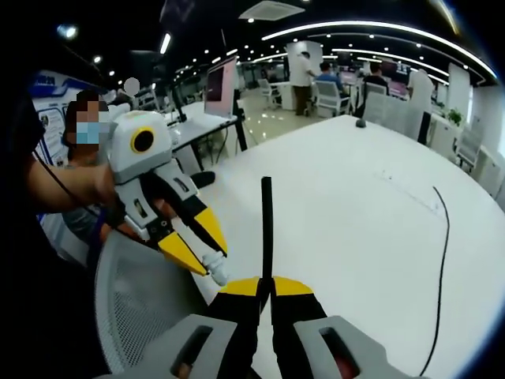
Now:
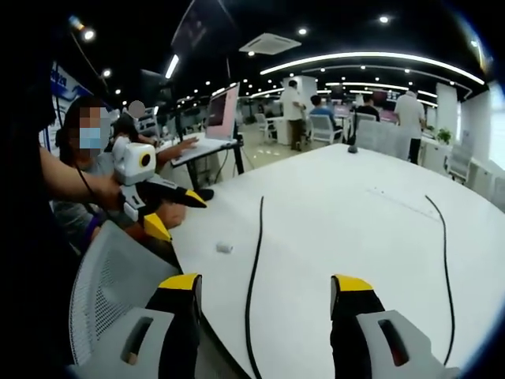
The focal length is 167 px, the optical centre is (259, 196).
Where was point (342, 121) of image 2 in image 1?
[349, 89]
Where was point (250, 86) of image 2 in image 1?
[252, 52]
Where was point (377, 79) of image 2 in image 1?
[386, 49]
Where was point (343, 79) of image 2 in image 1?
[350, 46]
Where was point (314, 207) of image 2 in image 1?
[319, 192]
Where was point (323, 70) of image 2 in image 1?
[328, 36]
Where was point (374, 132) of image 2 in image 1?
[384, 104]
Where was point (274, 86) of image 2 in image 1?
[277, 51]
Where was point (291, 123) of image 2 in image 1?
[296, 89]
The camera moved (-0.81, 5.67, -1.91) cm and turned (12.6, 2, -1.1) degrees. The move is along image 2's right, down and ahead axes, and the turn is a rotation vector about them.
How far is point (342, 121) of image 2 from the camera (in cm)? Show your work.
In image 1: (349, 89)
Lens distortion: too large to triangulate
Depth by eye ~ 292.8 cm
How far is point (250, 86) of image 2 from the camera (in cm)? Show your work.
In image 1: (252, 52)
Lens distortion: too large to triangulate
Depth by eye ~ 487.5 cm
